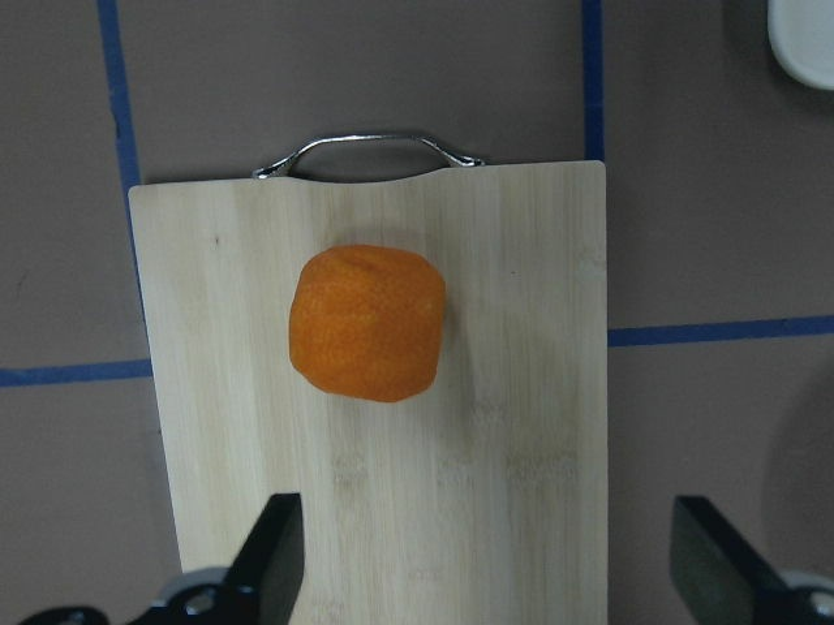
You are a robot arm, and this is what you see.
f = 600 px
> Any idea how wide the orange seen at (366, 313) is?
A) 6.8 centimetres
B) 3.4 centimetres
A) 6.8 centimetres
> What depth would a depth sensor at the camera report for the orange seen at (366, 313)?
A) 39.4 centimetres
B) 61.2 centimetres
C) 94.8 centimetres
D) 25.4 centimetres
D) 25.4 centimetres
